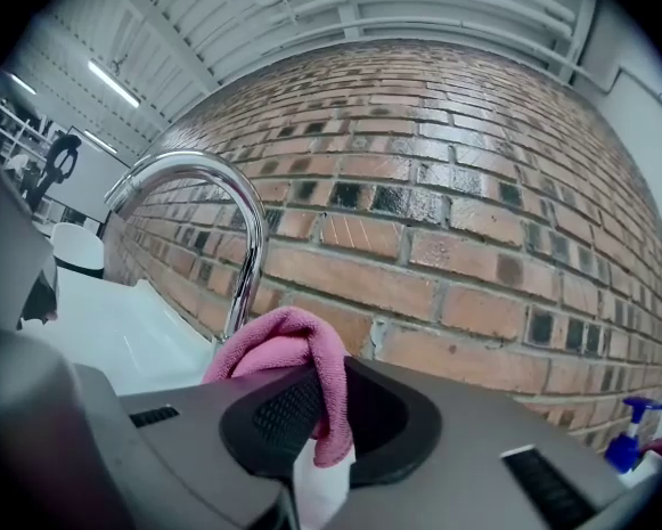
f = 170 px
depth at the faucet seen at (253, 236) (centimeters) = 16
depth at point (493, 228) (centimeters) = 18
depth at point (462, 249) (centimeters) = 18
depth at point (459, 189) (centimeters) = 20
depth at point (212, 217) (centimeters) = 34
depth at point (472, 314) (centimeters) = 16
